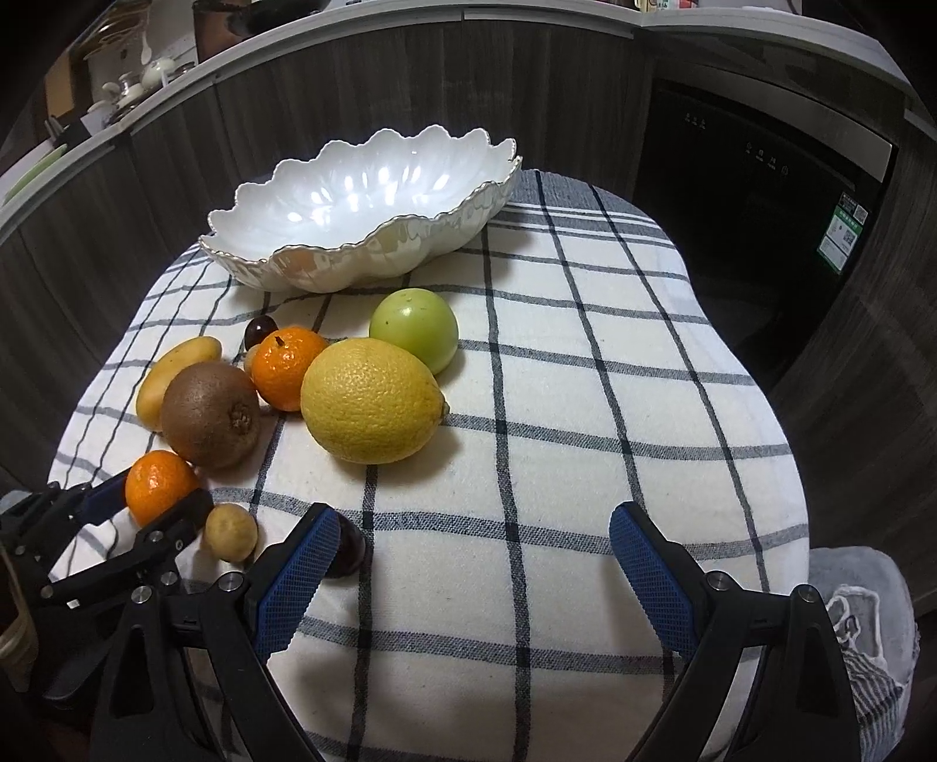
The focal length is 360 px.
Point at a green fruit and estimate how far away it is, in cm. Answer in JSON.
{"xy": [414, 321], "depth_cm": 16.8}
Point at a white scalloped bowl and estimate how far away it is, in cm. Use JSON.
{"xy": [369, 210], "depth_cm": 32.6}
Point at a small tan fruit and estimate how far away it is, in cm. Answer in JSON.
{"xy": [229, 525], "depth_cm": 12.2}
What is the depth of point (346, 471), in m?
0.163
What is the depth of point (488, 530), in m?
0.146
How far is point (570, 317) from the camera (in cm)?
22.3
